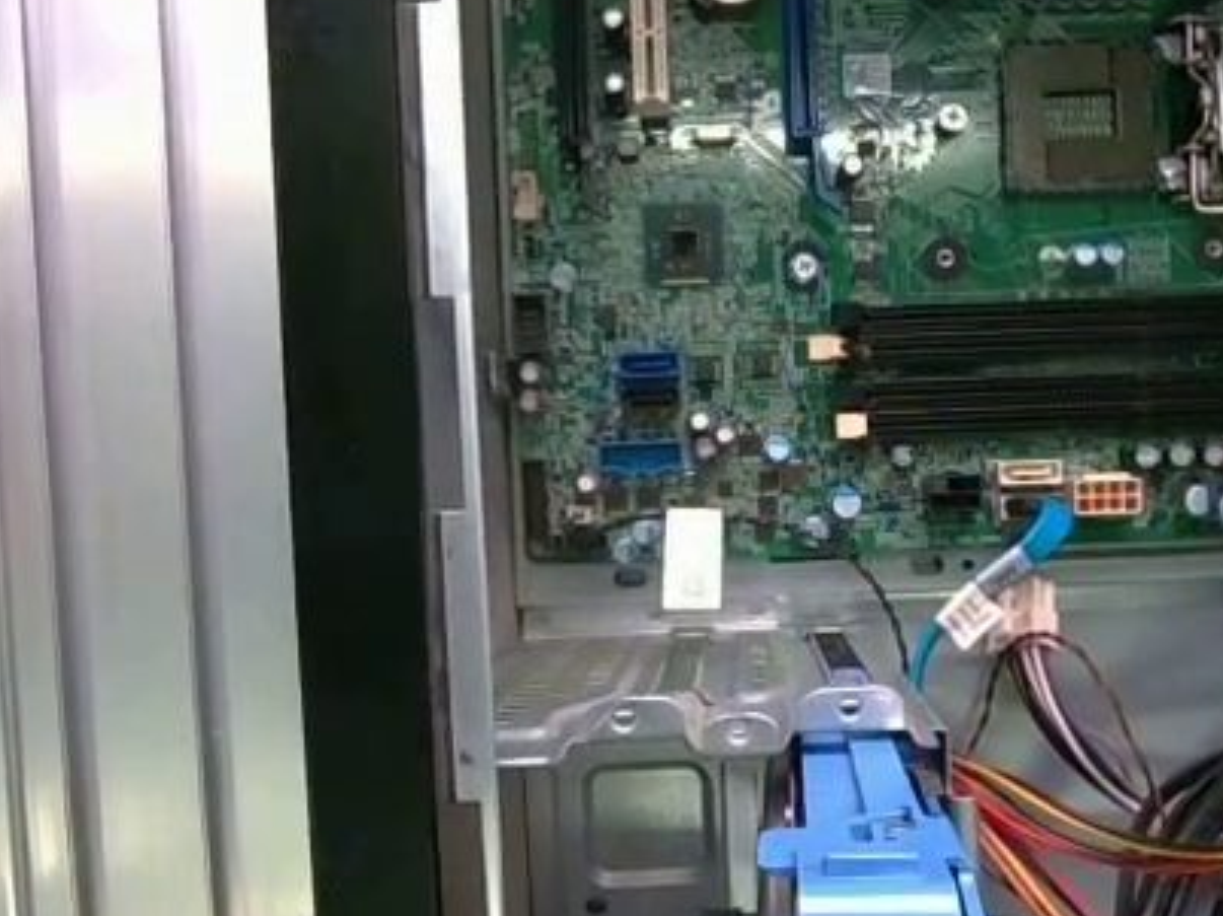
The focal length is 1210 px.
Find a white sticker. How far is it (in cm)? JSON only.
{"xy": [692, 531], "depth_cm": 27.7}
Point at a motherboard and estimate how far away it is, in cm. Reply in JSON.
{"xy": [874, 275], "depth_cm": 33.0}
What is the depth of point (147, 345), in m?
0.347
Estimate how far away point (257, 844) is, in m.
0.351
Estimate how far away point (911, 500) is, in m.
0.332
